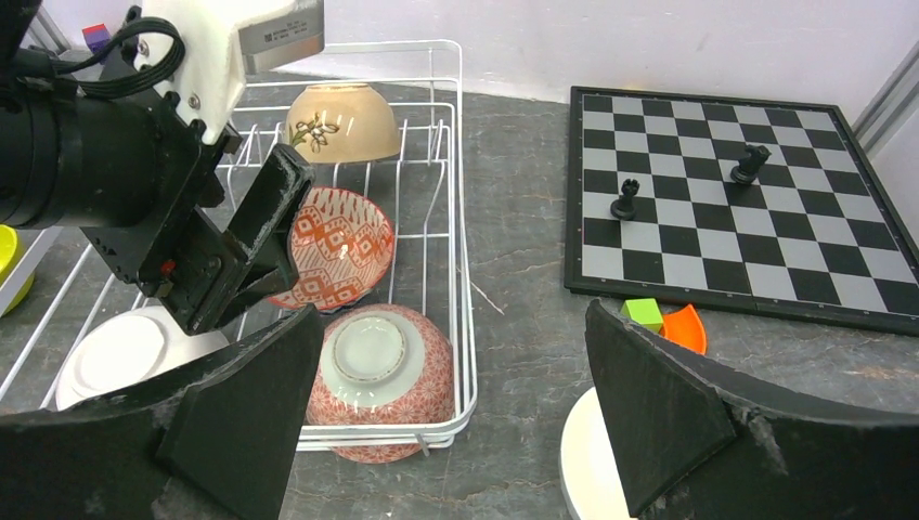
the beige bowl at [342, 130] aperture needed (inches):
3.9
more distant of the beige bowl at [342, 130] / the white bowl at [139, 346]:
beige bowl
